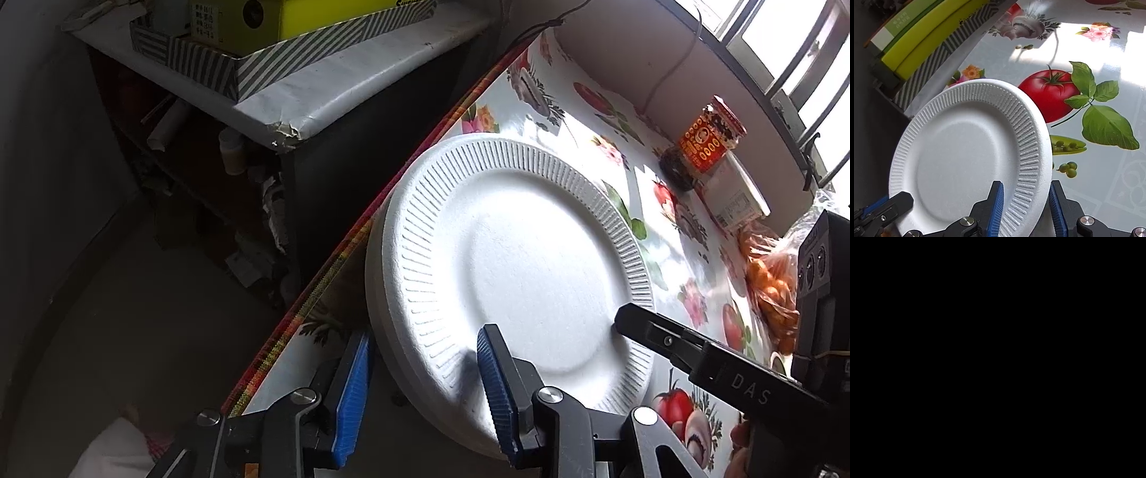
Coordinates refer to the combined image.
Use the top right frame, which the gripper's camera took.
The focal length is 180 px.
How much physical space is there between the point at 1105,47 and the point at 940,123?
201mm

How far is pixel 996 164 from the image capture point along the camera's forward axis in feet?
0.46

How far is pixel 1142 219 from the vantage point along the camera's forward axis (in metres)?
0.08

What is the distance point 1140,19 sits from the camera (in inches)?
6.86

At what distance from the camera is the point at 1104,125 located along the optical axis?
126 millimetres

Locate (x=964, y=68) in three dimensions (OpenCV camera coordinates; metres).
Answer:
(-0.048, -0.066, 0.235)

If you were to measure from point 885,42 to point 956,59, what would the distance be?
0.516 ft

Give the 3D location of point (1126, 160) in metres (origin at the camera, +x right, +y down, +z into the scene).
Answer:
(0.088, 0.028, 0.103)

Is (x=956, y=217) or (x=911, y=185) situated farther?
(x=911, y=185)

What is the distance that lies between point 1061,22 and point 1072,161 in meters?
0.22

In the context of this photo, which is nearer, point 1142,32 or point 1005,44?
point 1142,32

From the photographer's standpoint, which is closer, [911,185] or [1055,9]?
[911,185]

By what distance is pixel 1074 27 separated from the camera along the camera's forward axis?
0.22 m

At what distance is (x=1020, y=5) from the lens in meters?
0.26

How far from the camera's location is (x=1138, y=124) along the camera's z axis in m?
0.11

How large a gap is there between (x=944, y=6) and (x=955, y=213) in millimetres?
366

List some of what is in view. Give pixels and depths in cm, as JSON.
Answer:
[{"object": "white foam plate", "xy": [970, 156], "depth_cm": 15.8}]

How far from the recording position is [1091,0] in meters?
0.25
